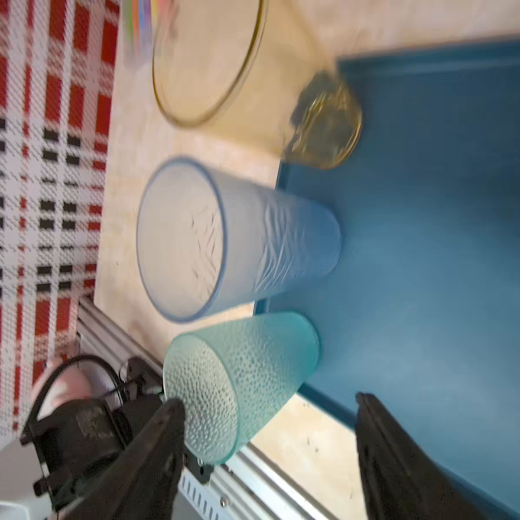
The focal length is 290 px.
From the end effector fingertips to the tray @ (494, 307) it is 7 inches.
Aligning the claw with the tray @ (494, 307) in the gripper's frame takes 6 inches to the right and 1 inch down.
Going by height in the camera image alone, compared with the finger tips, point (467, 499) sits lower.
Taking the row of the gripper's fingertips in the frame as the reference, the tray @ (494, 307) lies above it.
